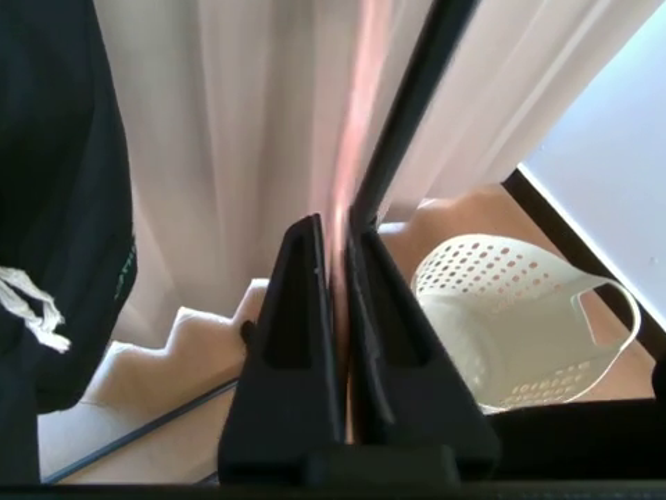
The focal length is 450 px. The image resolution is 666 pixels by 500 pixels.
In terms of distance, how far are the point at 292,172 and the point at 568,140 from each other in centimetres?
88.3

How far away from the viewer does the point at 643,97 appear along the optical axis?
3.681 feet

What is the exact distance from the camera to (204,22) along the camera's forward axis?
17.43 inches

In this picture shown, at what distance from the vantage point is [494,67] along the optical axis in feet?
2.920

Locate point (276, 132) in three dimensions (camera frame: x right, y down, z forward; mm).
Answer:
(-93, -189, 728)

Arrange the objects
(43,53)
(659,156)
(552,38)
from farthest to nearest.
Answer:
1. (659,156)
2. (552,38)
3. (43,53)

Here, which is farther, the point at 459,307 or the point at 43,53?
the point at 459,307

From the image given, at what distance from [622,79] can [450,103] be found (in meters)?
0.522

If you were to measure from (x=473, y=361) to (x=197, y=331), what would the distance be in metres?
0.735

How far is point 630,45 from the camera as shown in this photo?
1100 mm

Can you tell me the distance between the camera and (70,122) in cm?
26.6

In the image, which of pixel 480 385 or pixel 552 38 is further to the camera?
pixel 480 385

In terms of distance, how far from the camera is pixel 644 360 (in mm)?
1335

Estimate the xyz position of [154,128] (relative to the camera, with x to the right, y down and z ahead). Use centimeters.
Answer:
(-22.1, -15.0, 54.3)

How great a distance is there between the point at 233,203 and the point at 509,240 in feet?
2.159

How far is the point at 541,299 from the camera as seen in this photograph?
1.130 metres

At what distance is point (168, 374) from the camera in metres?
1.115

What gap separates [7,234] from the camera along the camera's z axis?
0.243 meters

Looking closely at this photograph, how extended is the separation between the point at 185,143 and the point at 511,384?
95.9 centimetres

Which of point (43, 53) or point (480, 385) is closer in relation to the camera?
point (43, 53)

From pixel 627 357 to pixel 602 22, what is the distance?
35.04 inches

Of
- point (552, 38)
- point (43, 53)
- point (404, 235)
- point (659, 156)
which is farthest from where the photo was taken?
point (404, 235)

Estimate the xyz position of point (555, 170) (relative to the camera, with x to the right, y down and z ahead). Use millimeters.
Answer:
(645, -234, 1383)
